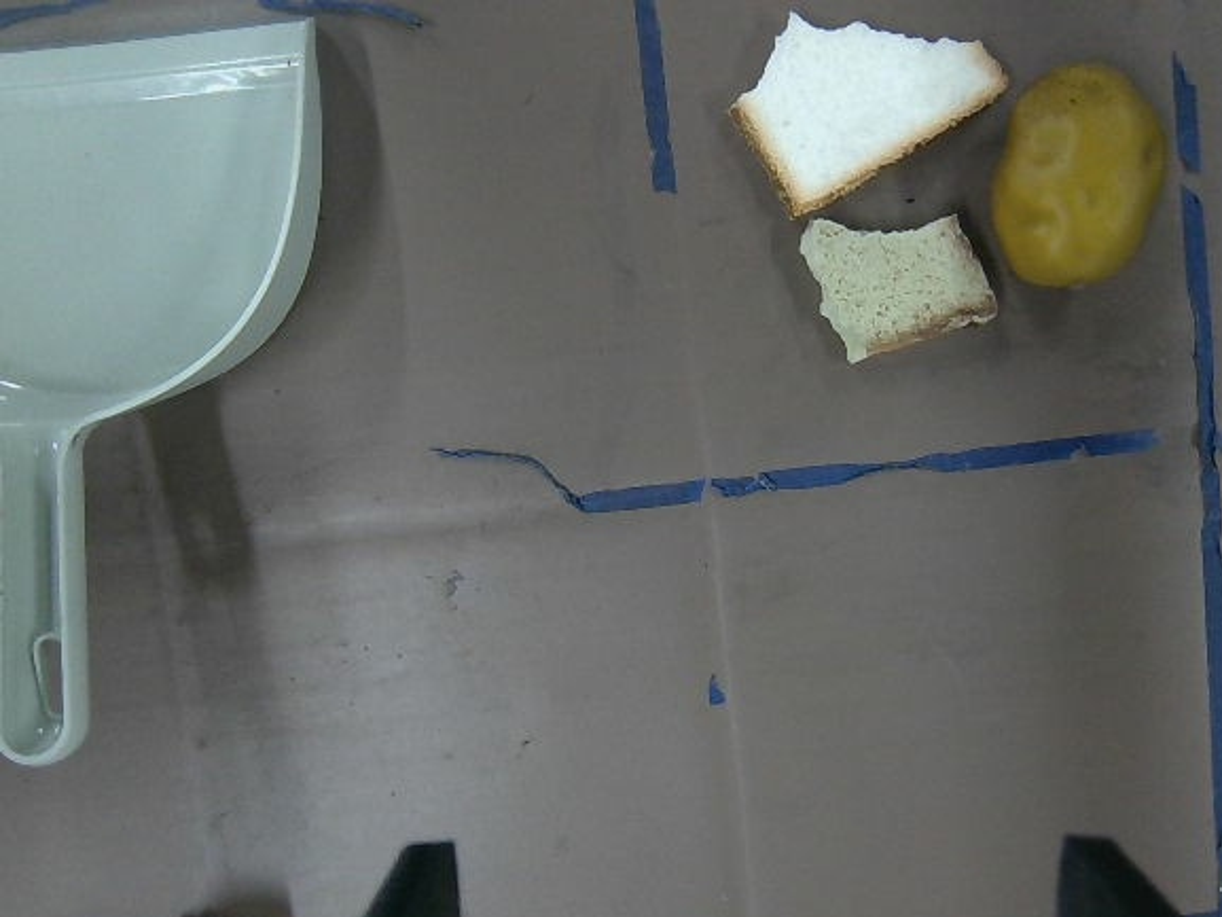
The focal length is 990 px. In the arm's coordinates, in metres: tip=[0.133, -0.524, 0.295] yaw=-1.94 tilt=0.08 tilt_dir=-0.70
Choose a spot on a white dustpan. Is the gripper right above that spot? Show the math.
White dustpan: at (157, 157)
Spot straight below the gripper: (693, 608)
Error right in the picture ≈ -0.231 m
Error up in the picture ≈ 0.207 m
Picture right, in the arm's axes = (cos(yaw), sin(yaw)) = (cos(-1.94), sin(-1.94)) = (-0.361, -0.933)
Picture up, in the arm's axes = (-sin(yaw), cos(yaw)) = (0.933, -0.361)
Move = error right × picture right + error up × picture up = -0.231 × (-0.361, -0.933) + 0.207 × (0.933, -0.361) = (0.277, 0.141) m
Goal = tip + move = (0.133, -0.524) + (0.277, 0.141) = (0.410, -0.383) m
Length of the move = √(0.277² + 0.141²) = 0.311 m
Lined up (within 0.02 m)? 0.311 ≥ 0.02, so no
